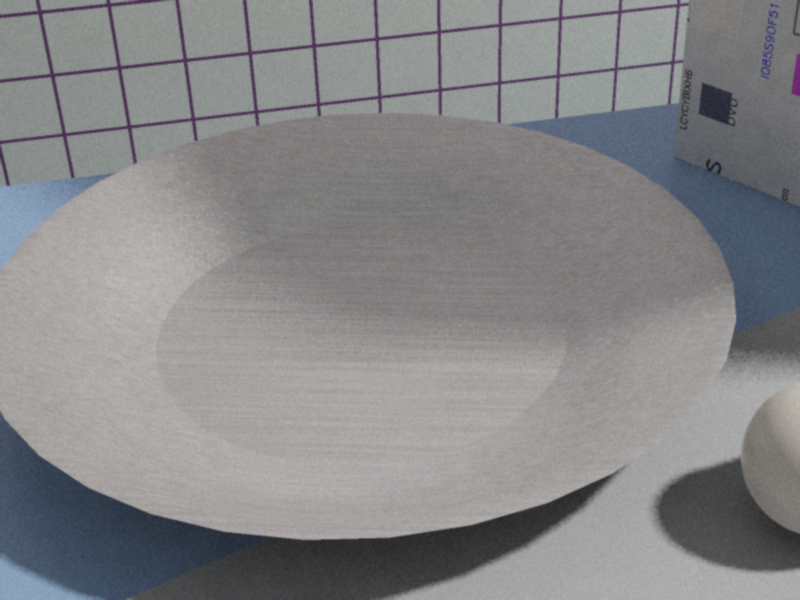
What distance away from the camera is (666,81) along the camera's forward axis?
705 millimetres

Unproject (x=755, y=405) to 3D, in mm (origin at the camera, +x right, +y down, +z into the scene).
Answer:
(91, 27, 330)

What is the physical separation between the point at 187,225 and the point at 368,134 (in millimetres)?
69

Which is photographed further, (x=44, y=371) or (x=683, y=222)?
(x=683, y=222)

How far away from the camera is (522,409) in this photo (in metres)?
0.325

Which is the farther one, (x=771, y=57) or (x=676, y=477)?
(x=771, y=57)

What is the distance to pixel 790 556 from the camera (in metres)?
0.286

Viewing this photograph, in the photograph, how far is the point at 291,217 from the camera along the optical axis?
403mm

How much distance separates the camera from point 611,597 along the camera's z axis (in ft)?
0.910

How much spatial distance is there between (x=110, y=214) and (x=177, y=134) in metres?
0.285

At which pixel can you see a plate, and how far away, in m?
(360, 326), 0.357 m

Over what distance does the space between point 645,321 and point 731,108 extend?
0.112 meters

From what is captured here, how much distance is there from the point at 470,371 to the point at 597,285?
50 millimetres

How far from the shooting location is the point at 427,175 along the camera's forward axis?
1.351 feet

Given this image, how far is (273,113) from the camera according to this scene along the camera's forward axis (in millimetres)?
668

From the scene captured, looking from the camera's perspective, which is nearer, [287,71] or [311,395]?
[311,395]

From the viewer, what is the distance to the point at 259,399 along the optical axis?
33.2 centimetres

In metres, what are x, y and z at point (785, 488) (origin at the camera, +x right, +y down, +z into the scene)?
(0.082, 0.040, 0.274)
